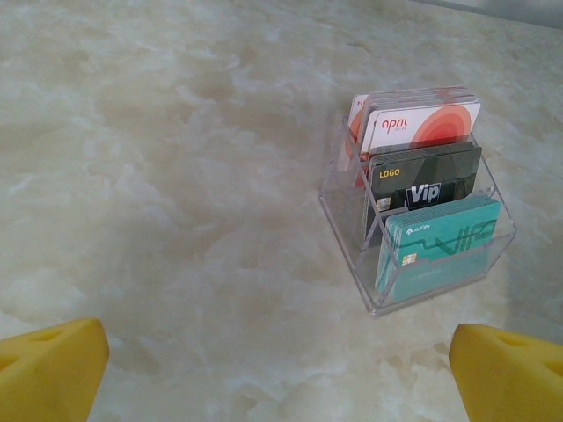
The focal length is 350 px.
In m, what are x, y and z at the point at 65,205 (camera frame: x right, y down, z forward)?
(-0.133, -0.005, 0.218)

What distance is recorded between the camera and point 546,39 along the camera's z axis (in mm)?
483

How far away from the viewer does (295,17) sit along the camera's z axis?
0.37 meters

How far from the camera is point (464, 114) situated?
0.23m

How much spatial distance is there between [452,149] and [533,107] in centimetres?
25.0

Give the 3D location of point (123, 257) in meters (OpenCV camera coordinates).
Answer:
(-0.093, 0.026, 0.210)

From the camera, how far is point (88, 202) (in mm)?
222

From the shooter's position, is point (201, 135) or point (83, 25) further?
point (83, 25)

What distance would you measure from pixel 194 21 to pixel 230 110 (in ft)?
0.39

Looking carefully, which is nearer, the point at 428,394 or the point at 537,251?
the point at 428,394

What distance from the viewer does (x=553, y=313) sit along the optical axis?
260mm

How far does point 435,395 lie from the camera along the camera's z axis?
21.2cm

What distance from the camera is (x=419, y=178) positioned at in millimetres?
224

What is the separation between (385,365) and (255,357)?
0.08 metres

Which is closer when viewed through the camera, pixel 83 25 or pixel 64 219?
pixel 64 219

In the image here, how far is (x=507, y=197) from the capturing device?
1.018 feet

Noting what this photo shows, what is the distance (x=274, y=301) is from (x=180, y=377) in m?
0.07
